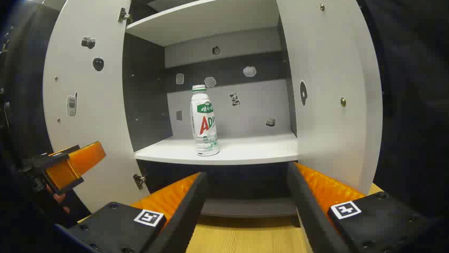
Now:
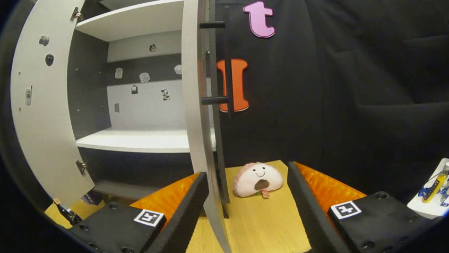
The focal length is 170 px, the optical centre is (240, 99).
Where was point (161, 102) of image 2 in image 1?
[230, 107]
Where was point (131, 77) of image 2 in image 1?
[195, 82]
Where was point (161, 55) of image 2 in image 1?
[226, 57]
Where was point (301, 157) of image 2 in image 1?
hidden
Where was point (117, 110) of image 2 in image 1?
[179, 118]
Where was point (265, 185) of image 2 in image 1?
hidden
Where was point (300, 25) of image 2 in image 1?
hidden
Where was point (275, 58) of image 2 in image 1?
hidden
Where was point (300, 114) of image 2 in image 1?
hidden
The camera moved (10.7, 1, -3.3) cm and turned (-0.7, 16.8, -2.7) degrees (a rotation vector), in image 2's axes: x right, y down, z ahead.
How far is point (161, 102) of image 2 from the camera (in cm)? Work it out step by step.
Match in image 1: (230, 107)
Lens distortion: too large to triangulate
Depth ≈ 70.7 cm
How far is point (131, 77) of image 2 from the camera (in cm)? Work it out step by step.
Match in image 1: (195, 82)
Lens distortion: too large to triangulate
Depth ≈ 65.9 cm
